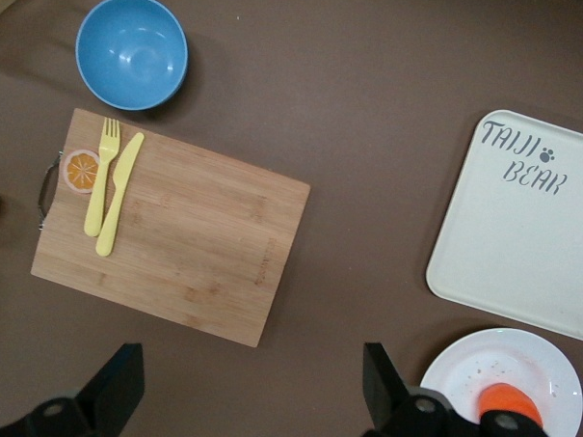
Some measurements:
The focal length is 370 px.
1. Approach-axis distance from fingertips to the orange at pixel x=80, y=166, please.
About 13.3 inches.
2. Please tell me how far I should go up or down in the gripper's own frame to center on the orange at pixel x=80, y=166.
3.6 inches up.
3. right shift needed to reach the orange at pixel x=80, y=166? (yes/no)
No.
